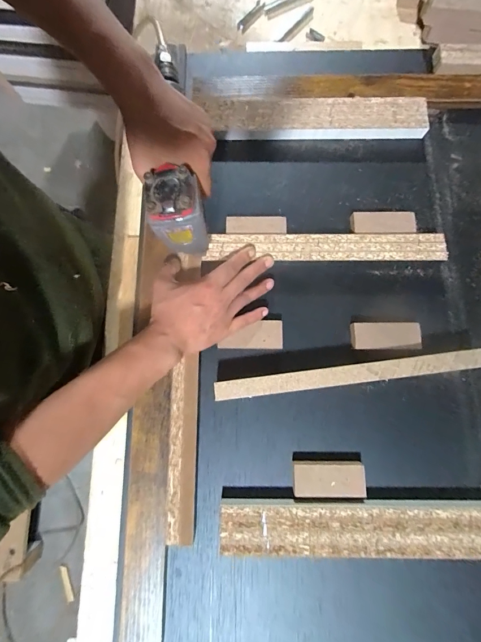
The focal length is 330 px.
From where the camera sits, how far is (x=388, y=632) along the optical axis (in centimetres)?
38.0

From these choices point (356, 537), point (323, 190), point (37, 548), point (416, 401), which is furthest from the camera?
point (37, 548)

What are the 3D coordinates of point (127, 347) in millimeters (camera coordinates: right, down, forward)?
(-114, 26, 328)

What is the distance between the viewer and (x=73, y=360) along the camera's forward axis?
0.362 meters

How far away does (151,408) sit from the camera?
39.3 cm

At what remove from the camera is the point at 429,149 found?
0.466 meters

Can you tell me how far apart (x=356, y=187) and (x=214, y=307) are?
26.9 cm

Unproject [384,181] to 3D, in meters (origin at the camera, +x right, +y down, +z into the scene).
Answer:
(0.200, -0.196, 0.457)

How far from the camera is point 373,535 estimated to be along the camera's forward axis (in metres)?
0.366

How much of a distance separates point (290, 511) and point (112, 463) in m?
0.222

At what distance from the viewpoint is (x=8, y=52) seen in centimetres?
81.1

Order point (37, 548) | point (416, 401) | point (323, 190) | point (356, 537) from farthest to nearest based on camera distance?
point (37, 548) → point (323, 190) → point (416, 401) → point (356, 537)

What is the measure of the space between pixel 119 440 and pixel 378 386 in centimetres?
33.2

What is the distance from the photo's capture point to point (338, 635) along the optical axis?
0.376 meters

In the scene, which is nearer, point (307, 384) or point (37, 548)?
point (307, 384)

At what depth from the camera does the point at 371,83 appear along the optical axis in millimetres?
468

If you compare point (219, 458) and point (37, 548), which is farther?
point (37, 548)

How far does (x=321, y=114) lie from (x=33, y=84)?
3.068 ft

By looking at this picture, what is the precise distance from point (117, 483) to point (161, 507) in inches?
2.92

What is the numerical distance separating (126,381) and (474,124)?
58.7cm

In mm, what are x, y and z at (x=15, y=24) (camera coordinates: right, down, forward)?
(-526, -694, 730)

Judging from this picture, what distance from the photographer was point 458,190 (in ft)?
1.498

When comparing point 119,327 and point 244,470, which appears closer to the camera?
point 244,470
